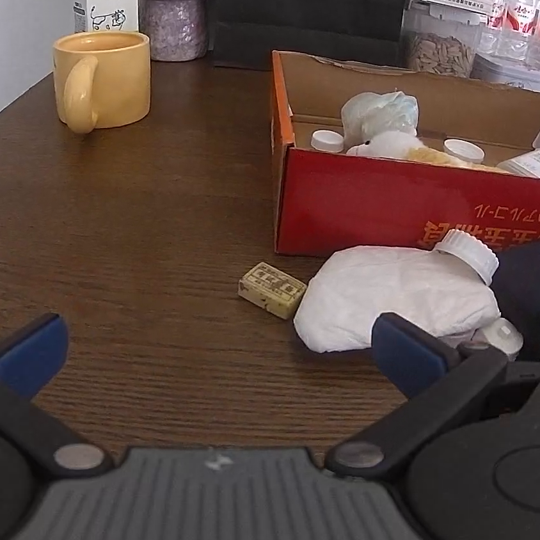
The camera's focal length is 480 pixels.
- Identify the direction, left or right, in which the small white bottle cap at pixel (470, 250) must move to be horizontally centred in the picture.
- Left
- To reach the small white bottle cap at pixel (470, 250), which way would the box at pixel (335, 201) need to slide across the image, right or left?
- Right
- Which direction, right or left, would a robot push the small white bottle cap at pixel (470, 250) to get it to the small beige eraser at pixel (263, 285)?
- Left
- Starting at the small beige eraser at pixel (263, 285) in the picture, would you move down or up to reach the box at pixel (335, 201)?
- Up
